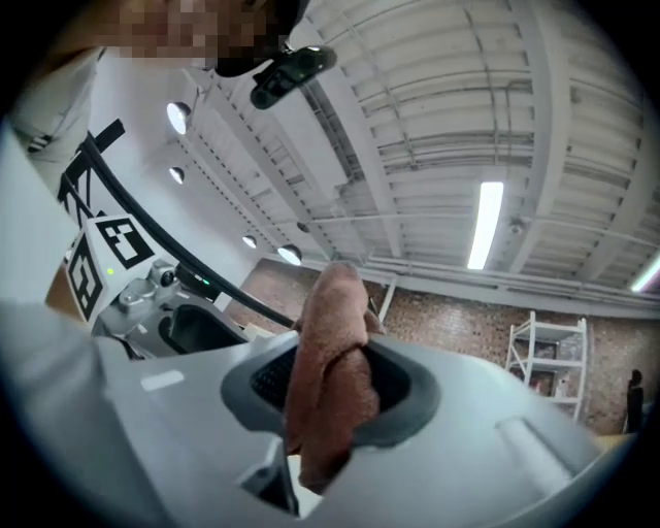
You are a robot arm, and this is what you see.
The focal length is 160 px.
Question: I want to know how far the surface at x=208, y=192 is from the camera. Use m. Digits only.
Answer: 4.361

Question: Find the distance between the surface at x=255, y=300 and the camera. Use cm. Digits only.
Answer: 103.6

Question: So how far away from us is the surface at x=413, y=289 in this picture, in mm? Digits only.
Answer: 2641

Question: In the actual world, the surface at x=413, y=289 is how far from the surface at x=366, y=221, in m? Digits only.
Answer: 1.511

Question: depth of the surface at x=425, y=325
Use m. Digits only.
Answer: 2.166

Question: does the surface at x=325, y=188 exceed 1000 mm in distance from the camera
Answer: Yes

